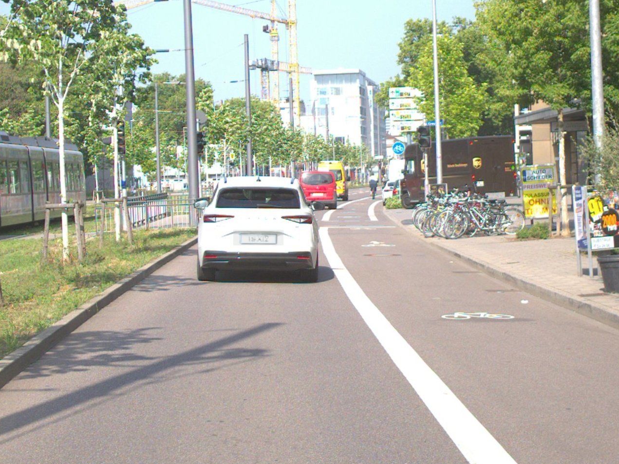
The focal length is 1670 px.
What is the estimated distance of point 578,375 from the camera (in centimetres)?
1315

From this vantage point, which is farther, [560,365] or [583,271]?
[583,271]

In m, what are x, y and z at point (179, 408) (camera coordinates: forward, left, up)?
(11.17, 0.87, -1.18)

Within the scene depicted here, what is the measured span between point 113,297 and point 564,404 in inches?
378

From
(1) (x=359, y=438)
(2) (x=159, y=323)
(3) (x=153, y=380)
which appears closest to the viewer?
(1) (x=359, y=438)

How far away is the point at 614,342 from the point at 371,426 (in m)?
6.12

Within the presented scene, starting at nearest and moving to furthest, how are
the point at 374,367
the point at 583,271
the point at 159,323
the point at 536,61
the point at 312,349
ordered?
the point at 374,367 → the point at 312,349 → the point at 159,323 → the point at 583,271 → the point at 536,61

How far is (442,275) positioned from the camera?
27598mm

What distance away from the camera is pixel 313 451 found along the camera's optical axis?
9.58 metres

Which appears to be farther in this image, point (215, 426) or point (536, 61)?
point (536, 61)

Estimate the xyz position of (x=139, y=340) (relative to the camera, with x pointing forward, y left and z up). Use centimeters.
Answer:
(1591, 163, -103)

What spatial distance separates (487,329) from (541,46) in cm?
1854

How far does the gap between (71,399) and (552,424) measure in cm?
338

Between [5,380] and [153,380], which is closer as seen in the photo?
[5,380]

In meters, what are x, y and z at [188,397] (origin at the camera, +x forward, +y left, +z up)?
(11.81, 0.86, -1.16)

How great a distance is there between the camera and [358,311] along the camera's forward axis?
19850 millimetres

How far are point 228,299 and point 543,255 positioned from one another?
10209 millimetres

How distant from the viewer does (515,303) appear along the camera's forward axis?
21.5 m

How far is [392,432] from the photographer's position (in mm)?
10159

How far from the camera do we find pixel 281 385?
12521 millimetres

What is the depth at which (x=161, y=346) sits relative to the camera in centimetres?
1547

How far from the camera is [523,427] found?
10424mm

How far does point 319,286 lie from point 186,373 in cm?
1122
